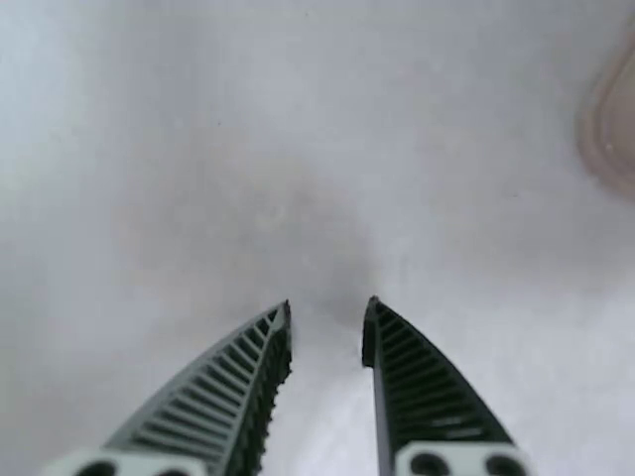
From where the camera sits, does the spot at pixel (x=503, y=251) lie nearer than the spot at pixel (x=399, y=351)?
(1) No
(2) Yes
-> 1
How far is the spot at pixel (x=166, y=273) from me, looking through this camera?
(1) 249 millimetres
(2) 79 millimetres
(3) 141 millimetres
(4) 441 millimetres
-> 3
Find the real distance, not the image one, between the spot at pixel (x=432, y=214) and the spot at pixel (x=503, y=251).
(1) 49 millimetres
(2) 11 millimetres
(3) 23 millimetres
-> 3
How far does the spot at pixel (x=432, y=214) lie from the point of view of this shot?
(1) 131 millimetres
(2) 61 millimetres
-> 1
